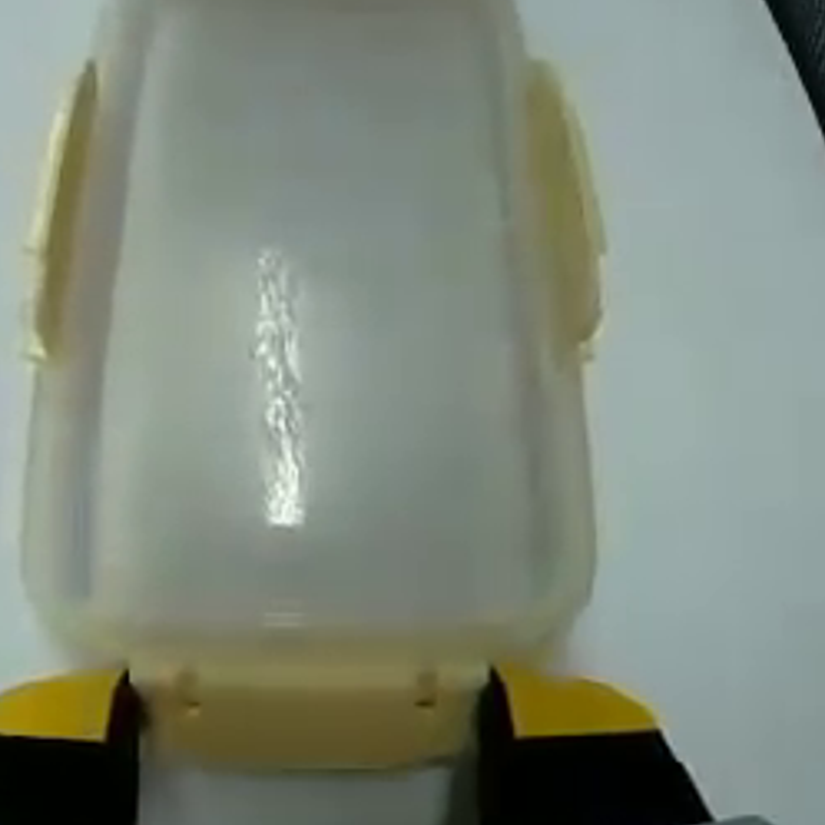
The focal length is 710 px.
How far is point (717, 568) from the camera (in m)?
0.133
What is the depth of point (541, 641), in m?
0.122
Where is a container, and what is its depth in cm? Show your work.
Position in the image: (313, 313)
Endpoints: (38, 352), (582, 366)
Size in the image = √((582 − 38)² + (366 − 352)²) = 544 px
Physical size ≈ 11.2 cm
Distance from the camera = focal length × physical size / size in the image = 710 × 11.2 / 544 = 14.6 cm
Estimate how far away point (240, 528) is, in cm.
12.3
